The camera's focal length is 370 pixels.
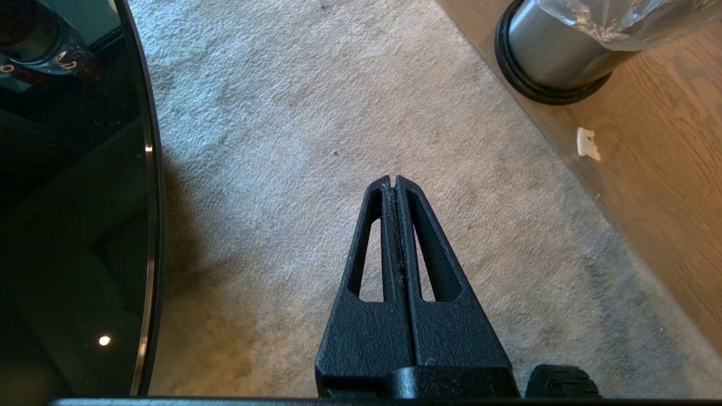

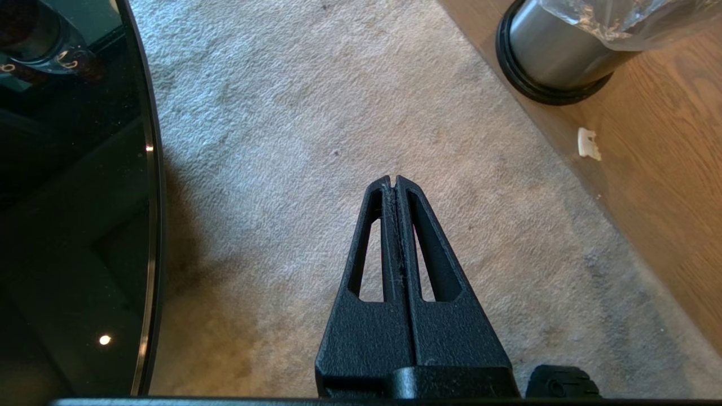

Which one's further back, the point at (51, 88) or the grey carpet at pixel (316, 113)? grey carpet at pixel (316, 113)
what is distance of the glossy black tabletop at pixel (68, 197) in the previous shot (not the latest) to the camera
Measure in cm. 21.8
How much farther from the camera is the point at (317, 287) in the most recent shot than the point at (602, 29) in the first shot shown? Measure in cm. 25.9
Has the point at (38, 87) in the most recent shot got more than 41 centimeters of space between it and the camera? No
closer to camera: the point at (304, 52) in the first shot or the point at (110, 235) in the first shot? point at (110, 235) in the first shot
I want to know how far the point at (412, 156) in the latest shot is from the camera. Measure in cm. 66.7
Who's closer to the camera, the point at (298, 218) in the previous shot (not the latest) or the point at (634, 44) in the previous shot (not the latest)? point at (634, 44) in the previous shot (not the latest)
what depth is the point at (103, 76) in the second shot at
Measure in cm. 22.2
